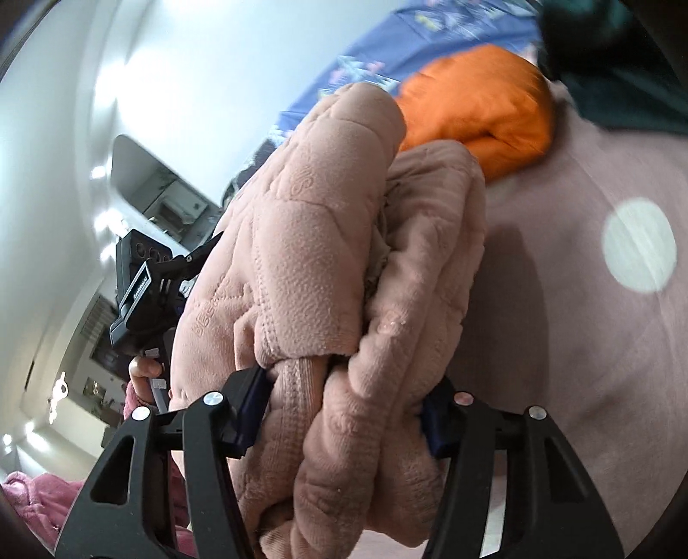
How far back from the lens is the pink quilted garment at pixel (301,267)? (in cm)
8.4 centimeters
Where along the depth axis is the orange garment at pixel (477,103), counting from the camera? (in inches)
7.3 inches
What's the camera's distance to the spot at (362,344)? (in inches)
3.2 inches
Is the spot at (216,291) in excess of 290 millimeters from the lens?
no
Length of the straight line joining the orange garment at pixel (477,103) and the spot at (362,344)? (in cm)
24.7 centimeters
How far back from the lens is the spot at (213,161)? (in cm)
167.1 centimeters
